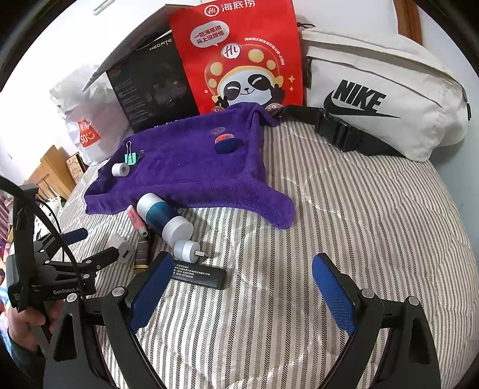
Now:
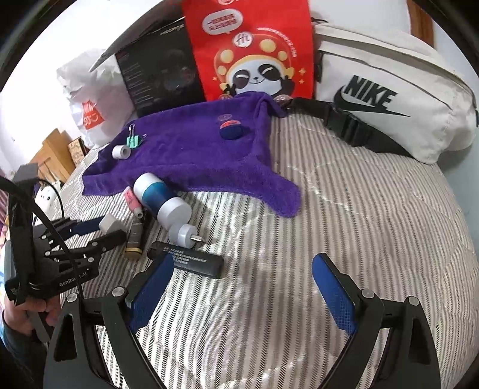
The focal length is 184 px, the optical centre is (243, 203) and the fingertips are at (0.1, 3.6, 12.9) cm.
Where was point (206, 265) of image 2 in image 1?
[210, 278]
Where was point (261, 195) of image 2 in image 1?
[257, 209]
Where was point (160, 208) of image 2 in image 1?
[164, 227]
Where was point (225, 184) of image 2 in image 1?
[223, 200]
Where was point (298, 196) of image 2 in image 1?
[292, 208]
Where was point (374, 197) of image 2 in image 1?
[366, 202]
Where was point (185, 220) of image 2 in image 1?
[188, 237]
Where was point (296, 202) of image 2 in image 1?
[291, 214]
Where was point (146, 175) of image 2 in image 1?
[148, 195]
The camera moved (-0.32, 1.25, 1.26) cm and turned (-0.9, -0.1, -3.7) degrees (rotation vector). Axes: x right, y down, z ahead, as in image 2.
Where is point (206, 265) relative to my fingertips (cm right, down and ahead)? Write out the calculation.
Same point in image 1: (210, 278)
Lens distortion: small
Corrected for the turn = (210, 278) rotated by (0.9, 0.1, 3.7) degrees = (206, 272)
Parallax in y = 272 − 265 = 7 px, too small to triangulate
Depth by eye ≈ 14.9 cm
Right of the camera ≈ -3.2 cm
Down from the camera ≈ 5.3 cm
Offset = (right, down, depth) − fingertips = (-3.2, 5.3, 14.9) − (0.1, 3.6, 12.9) = (-3.3, 1.7, 2.0) cm
Would closing now pinch that exact spot? no
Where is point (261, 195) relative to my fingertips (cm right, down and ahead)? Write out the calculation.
Same point in image 1: (257, 209)
Lens distortion: small
Corrected for the turn = (257, 209) rotated by (0.9, 0.1, 3.7) degrees = (257, 207)
Parallax in y = 207 − 195 = 12 px
Pixels from centre = 207 − 203 = 4 px
Depth = (focal length × move down − pixels from centre × move ahead) / parallax = (184 × 1.25 − 4 × 1.26) / 12 = (230 − 5.04) / 12 = 224.96 / 12 = 18.7 cm
Right of the camera = (x − centre x) × depth / focal length = (261 − 243) × 18.7 / 184 = 1.8 cm
Down from the camera = (y − centre y) × depth / focal length = (195 − 203) × 18.7 / 184 = -0.8 cm
Offset = (right, down, depth) − fingertips = (1.8, -0.8, 18.7) − (0.1, 3.6, 12.9) = (1.7, -4.4, 5.8) cm
Would closing now pinch that exact spot? no
